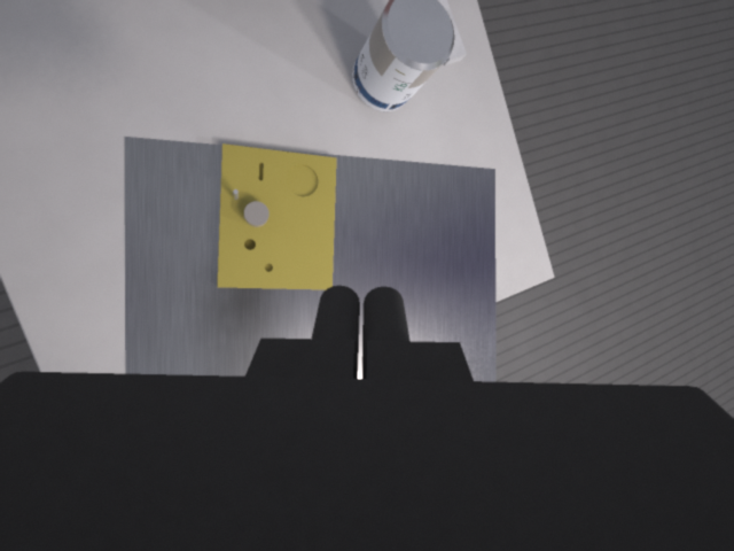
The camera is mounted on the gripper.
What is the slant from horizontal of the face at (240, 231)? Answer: 0°
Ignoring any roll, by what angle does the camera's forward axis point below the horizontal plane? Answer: 72°
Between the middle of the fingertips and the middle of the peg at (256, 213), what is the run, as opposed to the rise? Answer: 77 millimeters
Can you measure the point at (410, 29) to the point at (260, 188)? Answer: 209 millimeters
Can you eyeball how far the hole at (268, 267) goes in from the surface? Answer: 6 millimeters
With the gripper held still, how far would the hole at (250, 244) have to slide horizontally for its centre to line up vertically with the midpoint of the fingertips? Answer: 52 millimeters
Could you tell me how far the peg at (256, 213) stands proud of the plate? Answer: 15 millimeters
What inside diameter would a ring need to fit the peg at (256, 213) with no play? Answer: 24 millimeters
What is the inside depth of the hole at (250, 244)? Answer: 11 millimeters
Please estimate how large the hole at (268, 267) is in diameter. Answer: 9 millimeters
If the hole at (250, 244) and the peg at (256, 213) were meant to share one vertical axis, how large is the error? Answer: 31 millimeters
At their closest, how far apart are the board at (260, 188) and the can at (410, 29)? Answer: 77 millimeters
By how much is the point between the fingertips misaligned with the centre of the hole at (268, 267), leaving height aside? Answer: 21 millimeters
